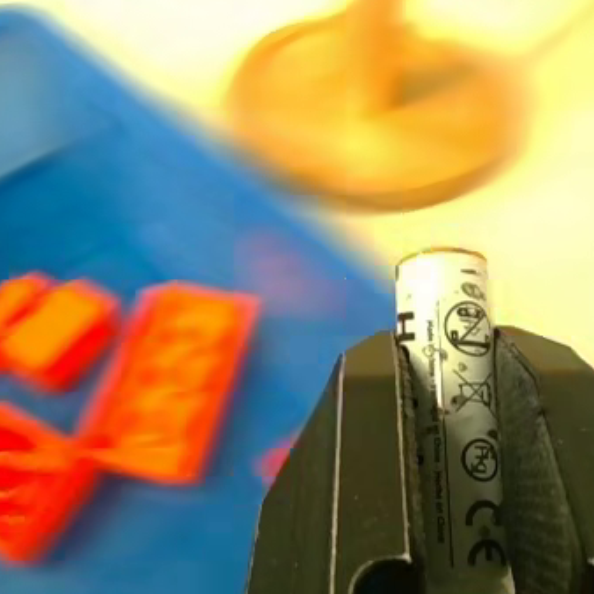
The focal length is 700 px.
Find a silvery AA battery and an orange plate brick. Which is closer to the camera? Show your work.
Silvery AA battery: at (445, 333), depth ≈ 9.3 cm
Orange plate brick: at (153, 417), depth ≈ 19.4 cm
Comparison: 9.3 < 19.4
Closer to the camera: silvery AA battery
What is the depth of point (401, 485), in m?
0.064
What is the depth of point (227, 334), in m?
0.213
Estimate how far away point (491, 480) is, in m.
0.085
